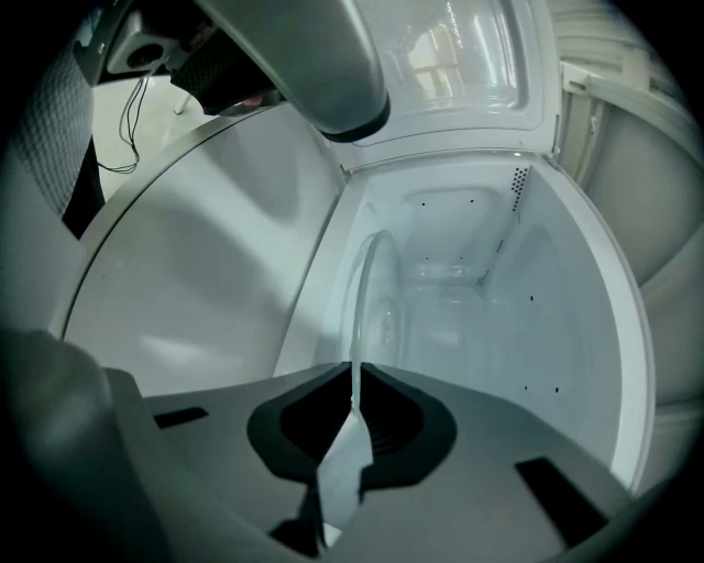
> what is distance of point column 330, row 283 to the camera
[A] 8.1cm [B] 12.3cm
[B] 12.3cm
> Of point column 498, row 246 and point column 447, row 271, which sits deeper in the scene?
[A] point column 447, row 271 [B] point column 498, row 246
[A] point column 447, row 271
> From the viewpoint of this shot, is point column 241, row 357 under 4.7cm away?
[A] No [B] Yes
[A] No
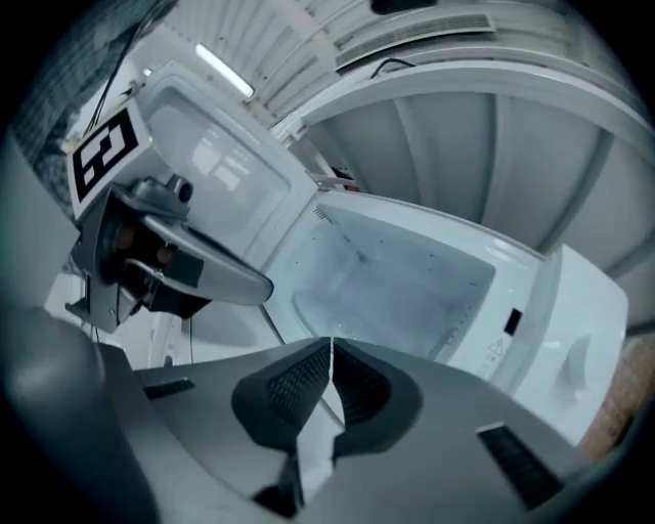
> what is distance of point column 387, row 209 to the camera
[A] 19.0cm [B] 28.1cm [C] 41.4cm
[A] 19.0cm
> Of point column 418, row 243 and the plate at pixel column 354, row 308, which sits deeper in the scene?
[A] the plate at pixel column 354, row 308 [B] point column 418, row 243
[A] the plate at pixel column 354, row 308
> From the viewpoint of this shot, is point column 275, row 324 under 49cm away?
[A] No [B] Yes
[B] Yes
